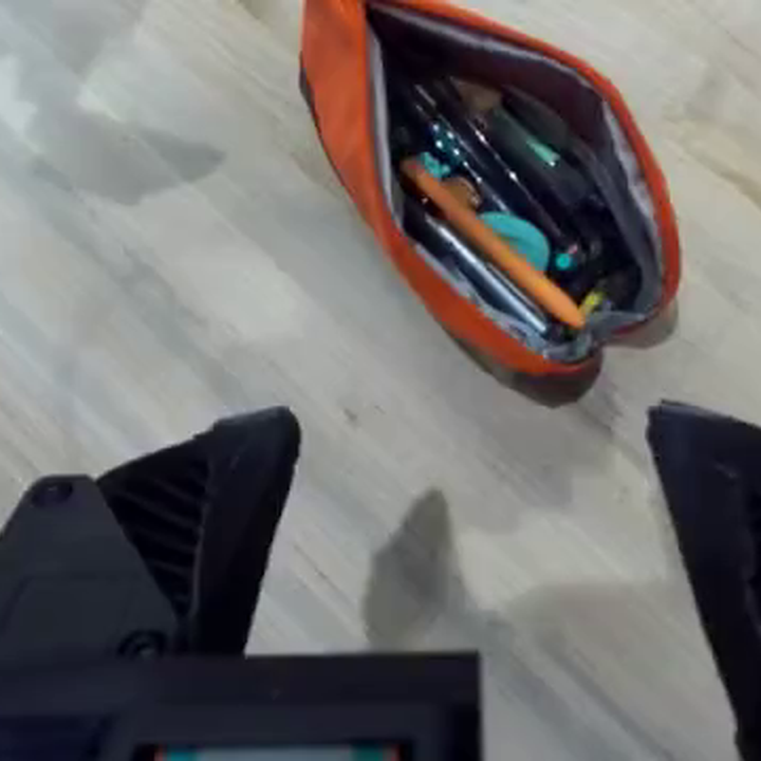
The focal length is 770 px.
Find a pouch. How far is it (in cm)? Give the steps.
Pixel: (366, 34)
Opposite edges: (375, 232), (606, 78)
Apparent span = √((606 − 375)² + (232 − 78)²) = 278 px
Actual span ≈ 10.3 cm
Depth = focal length × actual span ÷ apparent span = 770 × 10.3 ÷ 278 = 28.5 cm
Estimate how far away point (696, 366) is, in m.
0.37
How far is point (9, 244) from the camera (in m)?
0.41
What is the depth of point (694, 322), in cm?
37.1
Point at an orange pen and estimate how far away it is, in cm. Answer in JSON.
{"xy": [550, 297], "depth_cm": 32.5}
